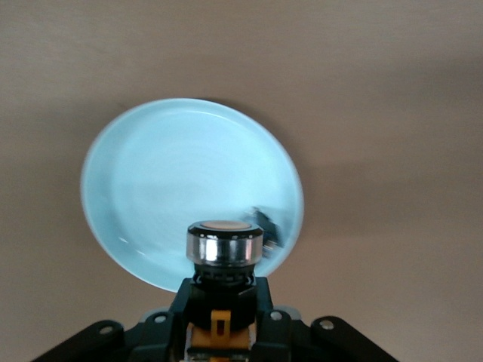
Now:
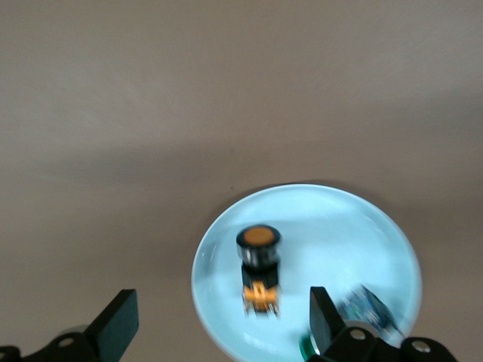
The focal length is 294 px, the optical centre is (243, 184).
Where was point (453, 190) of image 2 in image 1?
[340, 112]
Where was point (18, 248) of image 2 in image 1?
out of view
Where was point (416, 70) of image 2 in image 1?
out of view
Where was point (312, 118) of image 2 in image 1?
[200, 25]
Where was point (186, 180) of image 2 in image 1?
[72, 92]
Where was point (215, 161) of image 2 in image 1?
[101, 71]
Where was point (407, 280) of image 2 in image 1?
[292, 199]
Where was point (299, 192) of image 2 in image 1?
[189, 108]
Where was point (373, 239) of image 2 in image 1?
[264, 159]
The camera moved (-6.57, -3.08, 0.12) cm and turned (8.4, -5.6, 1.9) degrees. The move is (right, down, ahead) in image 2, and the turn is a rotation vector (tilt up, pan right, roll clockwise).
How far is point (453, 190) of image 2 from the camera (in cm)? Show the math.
Same point in image 1: (340, 112)
Lens distortion: small
With the camera's turn undone = (340, 112) rotated by (-8.4, 5.6, -1.9) degrees = (368, 151)
Shift in x = 368 - 453 = -85 px
Pixels from centre = 368 - 243 = 125 px
Depth = (focal length * move right - pixels from centre * move ahead) / shift = (294 * (-6.57) - 125 * 0.12) / (-85) = (-1931.58 - 15) / (-85) = -1946.58 / (-85) = 22.9 cm
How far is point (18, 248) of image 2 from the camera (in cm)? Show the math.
Same point in image 1: out of view, so can't triangulate
Depth ≈ 29.2 cm
